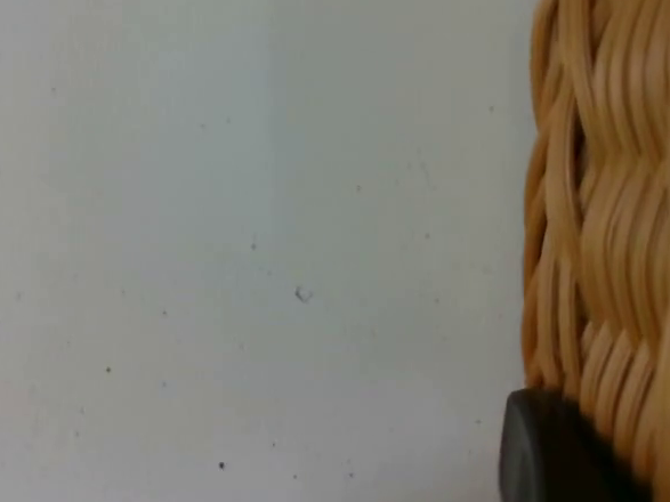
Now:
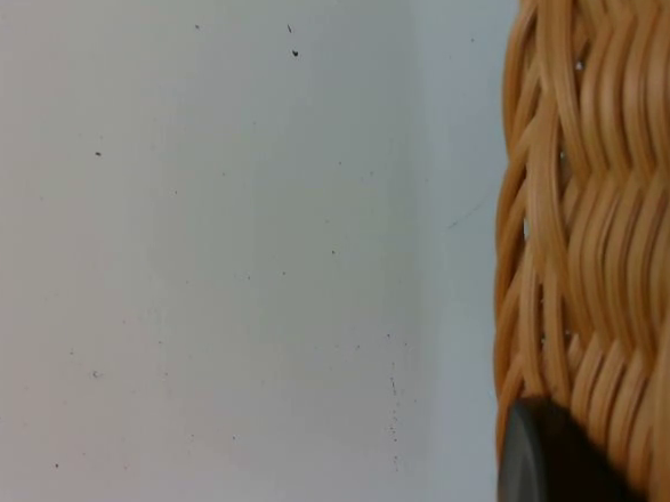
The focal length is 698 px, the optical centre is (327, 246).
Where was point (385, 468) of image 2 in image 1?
out of view
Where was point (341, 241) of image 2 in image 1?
out of view
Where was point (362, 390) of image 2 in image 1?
out of view
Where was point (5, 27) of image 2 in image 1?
out of view
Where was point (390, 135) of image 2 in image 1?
out of view
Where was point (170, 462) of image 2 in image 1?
[450, 465]
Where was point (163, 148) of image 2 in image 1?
out of view
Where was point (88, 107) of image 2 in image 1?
out of view
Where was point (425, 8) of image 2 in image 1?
out of view
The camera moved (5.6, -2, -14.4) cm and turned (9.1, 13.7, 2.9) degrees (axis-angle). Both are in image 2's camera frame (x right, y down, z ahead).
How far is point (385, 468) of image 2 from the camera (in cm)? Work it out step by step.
Match in image 1: out of view, so can't triangulate
Depth ≈ 32.6 cm
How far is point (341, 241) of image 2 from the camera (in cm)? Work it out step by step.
Match in image 1: out of view, so can't triangulate
Depth ≈ 31.9 cm
